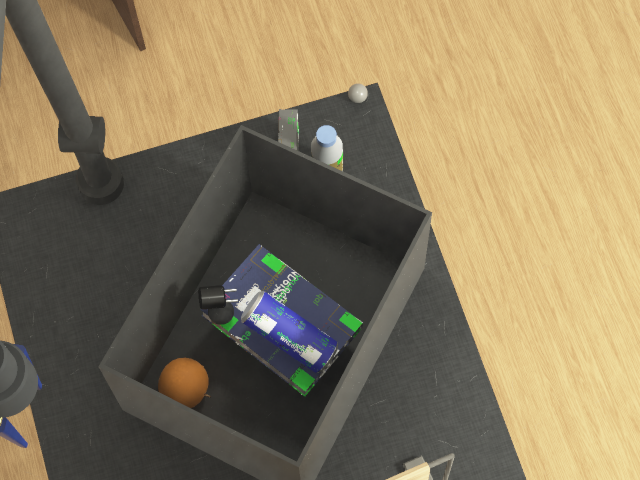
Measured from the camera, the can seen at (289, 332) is 6.4 feet away.
